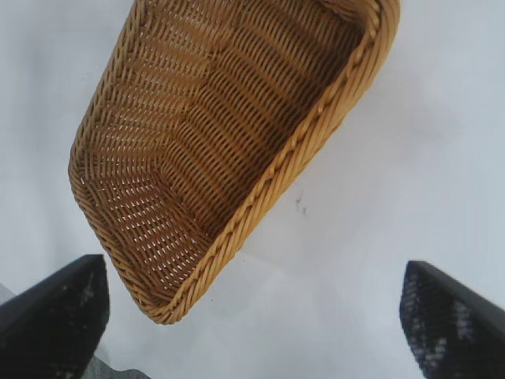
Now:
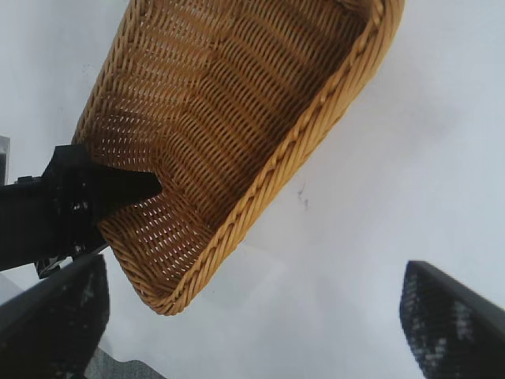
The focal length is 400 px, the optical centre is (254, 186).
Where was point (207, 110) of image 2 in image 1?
[205, 118]
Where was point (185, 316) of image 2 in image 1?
[182, 324]
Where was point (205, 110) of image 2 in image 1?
[204, 118]
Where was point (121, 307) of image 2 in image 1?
[119, 316]
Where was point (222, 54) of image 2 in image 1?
[221, 63]
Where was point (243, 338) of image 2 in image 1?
[241, 347]
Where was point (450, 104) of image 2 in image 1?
[445, 114]
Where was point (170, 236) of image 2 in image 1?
[169, 244]
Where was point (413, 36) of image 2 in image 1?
[409, 47]
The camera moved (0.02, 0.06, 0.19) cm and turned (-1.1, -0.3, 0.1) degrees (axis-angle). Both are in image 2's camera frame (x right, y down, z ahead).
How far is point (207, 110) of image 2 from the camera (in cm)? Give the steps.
Match in image 1: (205, 118)
Lens distortion: small
Without the rotation = (205, 118) rotated by (1.1, 0.3, -0.1) degrees = (207, 110)
Shift in x = 207 - 207 = 0 px, too small to triangulate
Depth ≈ 35.8 cm
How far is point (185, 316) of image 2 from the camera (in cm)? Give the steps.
Match in image 1: (182, 324)
Lens distortion: small
Without the rotation = (182, 324) rotated by (1.1, 0.3, -0.1) degrees = (185, 315)
Shift in y = 315 - 316 = -1 px, too small to triangulate
Depth ≈ 43.3 cm
